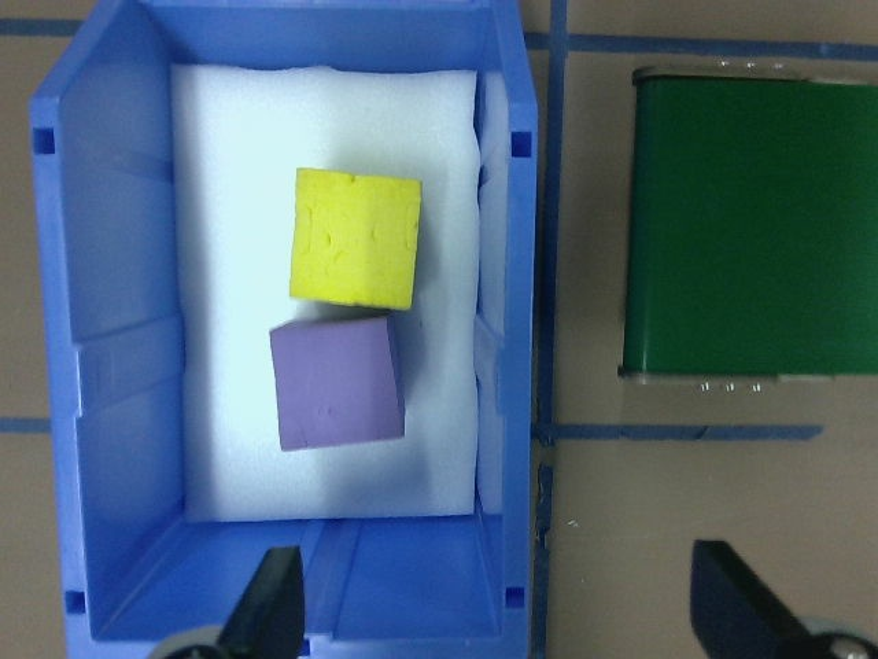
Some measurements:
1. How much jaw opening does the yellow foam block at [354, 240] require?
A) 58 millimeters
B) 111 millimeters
A
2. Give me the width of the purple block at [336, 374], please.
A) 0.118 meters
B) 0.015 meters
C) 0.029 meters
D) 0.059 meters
D
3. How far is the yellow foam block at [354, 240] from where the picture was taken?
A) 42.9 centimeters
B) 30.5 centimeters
B
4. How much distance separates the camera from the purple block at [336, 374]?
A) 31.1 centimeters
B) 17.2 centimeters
A
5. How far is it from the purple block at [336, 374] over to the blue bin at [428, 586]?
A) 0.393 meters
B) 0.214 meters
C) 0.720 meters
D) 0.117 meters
D
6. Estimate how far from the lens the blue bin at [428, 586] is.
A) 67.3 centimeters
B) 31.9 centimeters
B
